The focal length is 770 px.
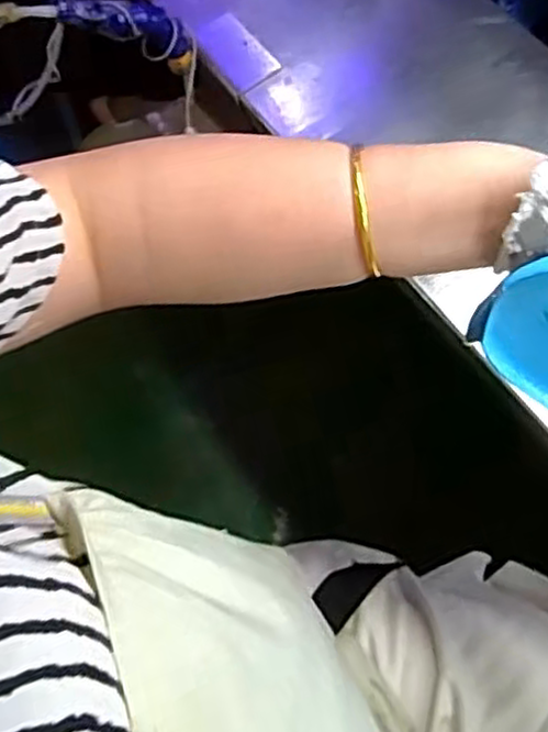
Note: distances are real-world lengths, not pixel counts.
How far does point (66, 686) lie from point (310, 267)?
0.624 feet

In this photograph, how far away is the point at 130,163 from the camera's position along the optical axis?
13.28 inches

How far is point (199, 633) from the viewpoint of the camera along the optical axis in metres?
0.26

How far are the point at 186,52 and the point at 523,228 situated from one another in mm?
474

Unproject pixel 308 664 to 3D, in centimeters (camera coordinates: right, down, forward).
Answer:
(1.5, 9.7, 28.9)

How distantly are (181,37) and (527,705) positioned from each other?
1.838 feet

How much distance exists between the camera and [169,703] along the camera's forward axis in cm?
23.8

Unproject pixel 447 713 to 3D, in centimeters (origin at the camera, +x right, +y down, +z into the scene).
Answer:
(9.8, 18.3, 45.5)

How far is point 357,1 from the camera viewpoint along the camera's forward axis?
2.231 feet

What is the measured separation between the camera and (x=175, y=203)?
1.090 ft

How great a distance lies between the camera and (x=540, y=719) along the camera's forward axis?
17.77 inches

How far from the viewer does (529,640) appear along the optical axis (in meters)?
0.47

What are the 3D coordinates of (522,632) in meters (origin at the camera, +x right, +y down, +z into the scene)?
(0.148, 0.151, 0.472)

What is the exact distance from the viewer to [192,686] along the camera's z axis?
0.24m

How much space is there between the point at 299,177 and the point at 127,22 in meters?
0.36

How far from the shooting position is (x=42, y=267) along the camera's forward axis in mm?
311
